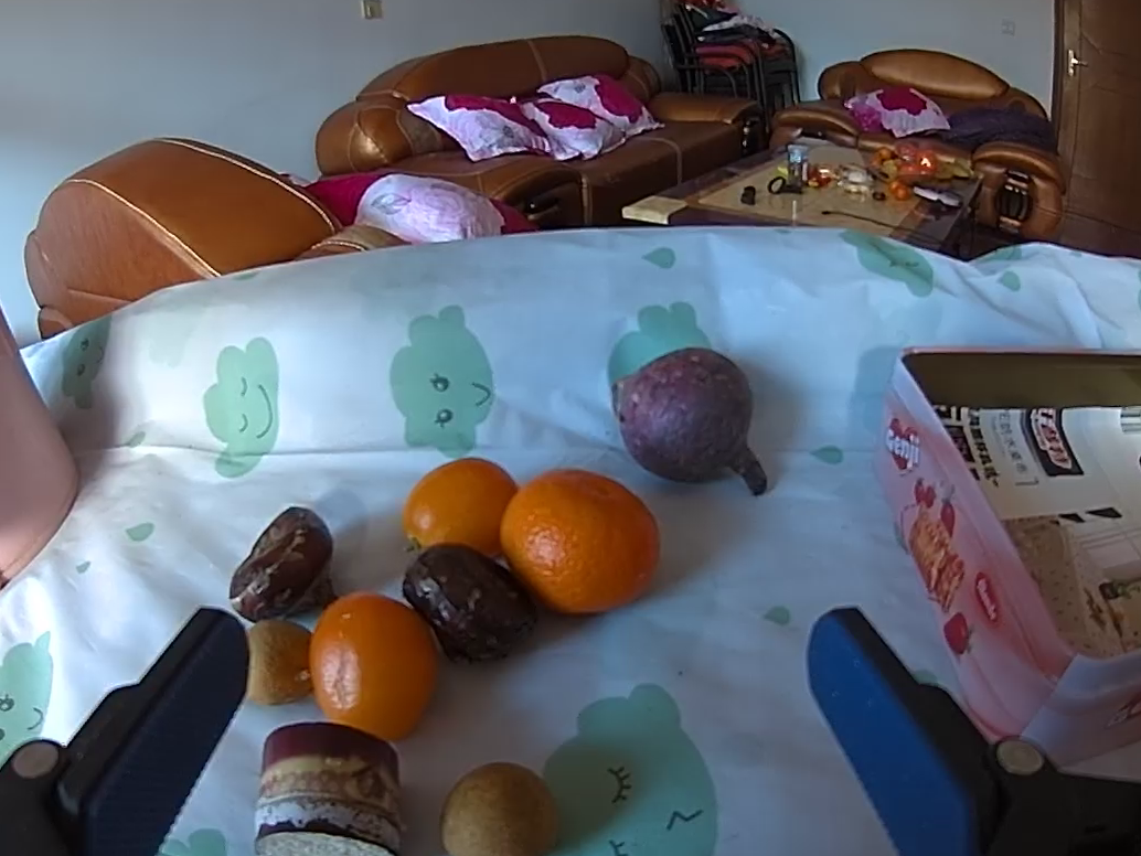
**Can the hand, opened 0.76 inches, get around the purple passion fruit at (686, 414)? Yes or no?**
no

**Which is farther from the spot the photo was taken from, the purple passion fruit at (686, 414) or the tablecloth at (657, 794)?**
purple passion fruit

